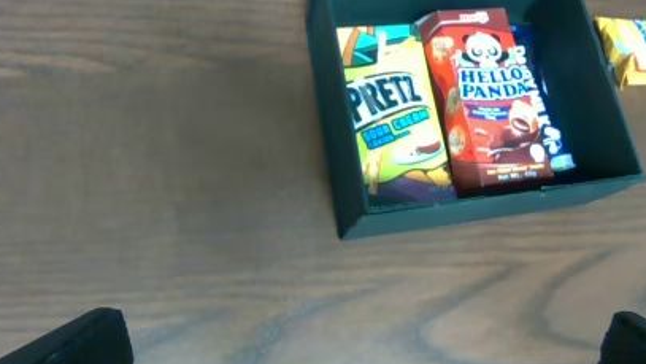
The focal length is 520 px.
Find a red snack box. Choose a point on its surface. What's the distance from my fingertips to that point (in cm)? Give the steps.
Where the fingertips would meet: pixel (356, 339), depth: about 9.5 cm
Red snack box: pixel (489, 100), depth: about 37.3 cm
Ahead = object depth - fingertip depth = 37.3 - 9.5 = 27.8 cm
Right of the fingertips: about 9.3 cm
Down from the fingertips: about -7.4 cm
Total distance = sqrt(ahead^2 + right^2 + down^2) = sqrt(27.8^2 + 9.3^2 + (-7.4)^2) = 30.2 cm
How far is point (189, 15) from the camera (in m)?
0.407
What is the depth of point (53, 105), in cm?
36.4
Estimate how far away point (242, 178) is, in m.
0.372
